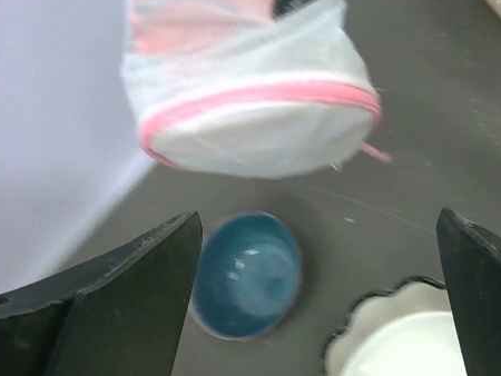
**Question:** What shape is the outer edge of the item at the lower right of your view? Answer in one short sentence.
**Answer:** Its outer edge is wavy and scalloped.

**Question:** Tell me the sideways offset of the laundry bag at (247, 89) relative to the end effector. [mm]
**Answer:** left by 37

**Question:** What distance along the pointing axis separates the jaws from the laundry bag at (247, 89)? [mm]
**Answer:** 98

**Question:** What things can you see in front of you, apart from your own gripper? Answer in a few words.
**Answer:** mesh bag, blue round container, white dark-rimmed dish

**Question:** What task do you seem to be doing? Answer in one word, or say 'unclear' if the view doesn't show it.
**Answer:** Unclear

